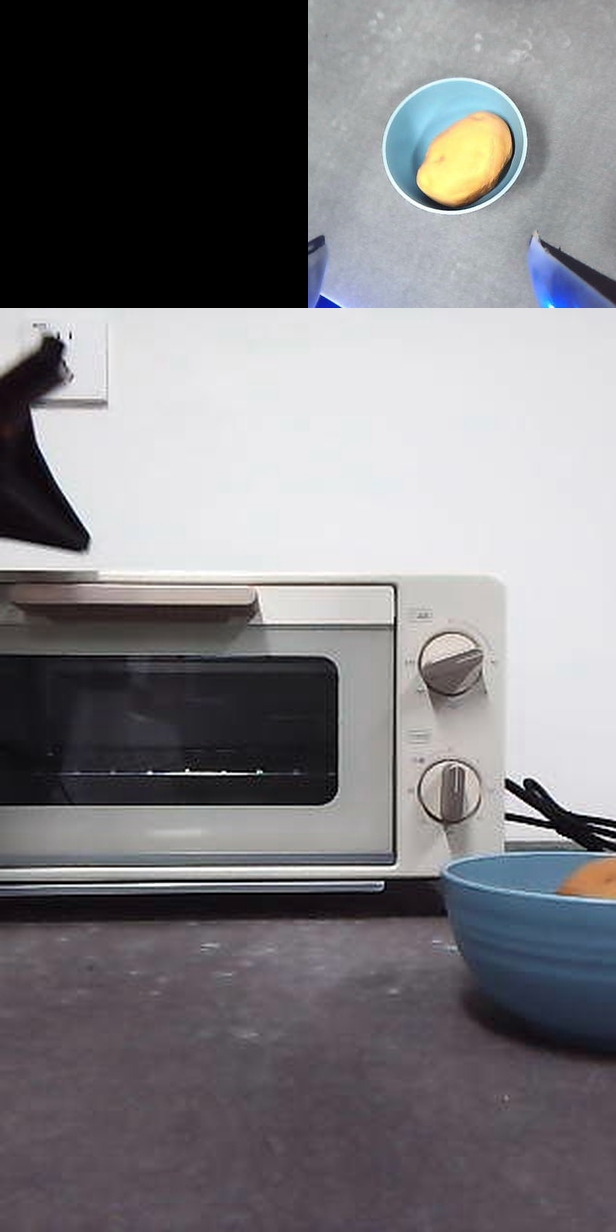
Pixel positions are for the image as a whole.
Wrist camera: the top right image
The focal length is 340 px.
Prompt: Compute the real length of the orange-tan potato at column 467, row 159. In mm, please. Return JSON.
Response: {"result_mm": 91}

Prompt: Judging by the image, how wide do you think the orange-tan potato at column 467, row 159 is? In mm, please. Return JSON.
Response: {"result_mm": 64}

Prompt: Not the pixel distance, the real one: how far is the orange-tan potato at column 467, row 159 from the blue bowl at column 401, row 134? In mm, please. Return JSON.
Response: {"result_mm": 72}

